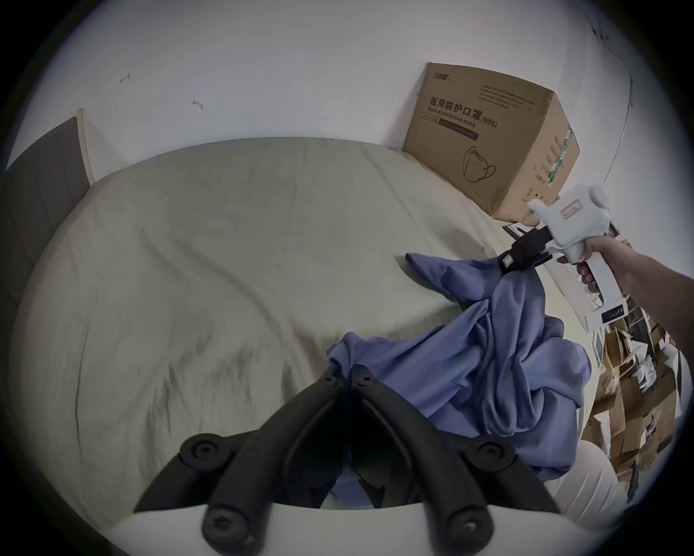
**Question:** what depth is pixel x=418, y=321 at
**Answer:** 21.2 cm

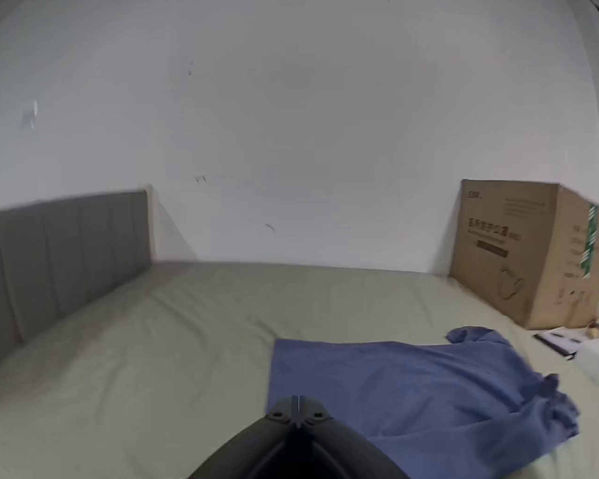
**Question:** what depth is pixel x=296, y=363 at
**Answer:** 47.7 cm

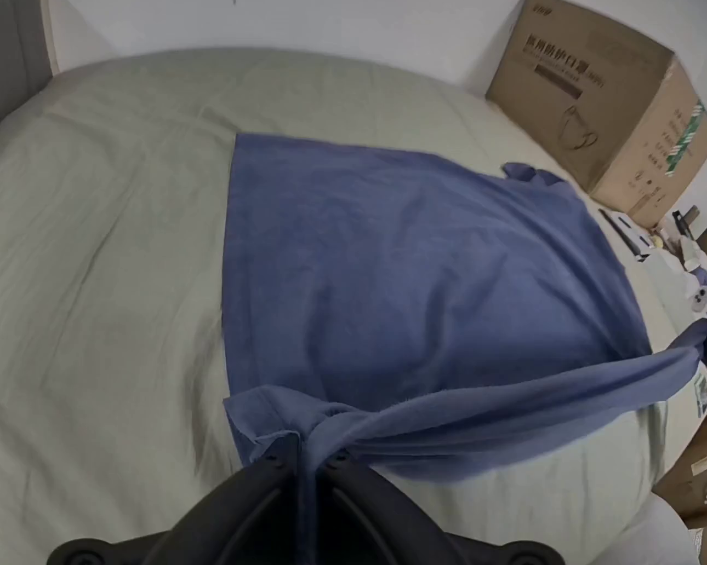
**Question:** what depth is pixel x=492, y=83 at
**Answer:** 95.7 cm

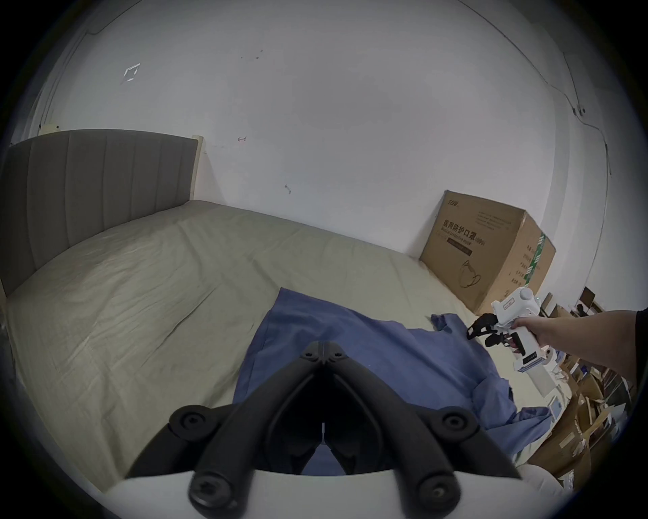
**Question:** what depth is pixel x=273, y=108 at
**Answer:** 80.1 cm

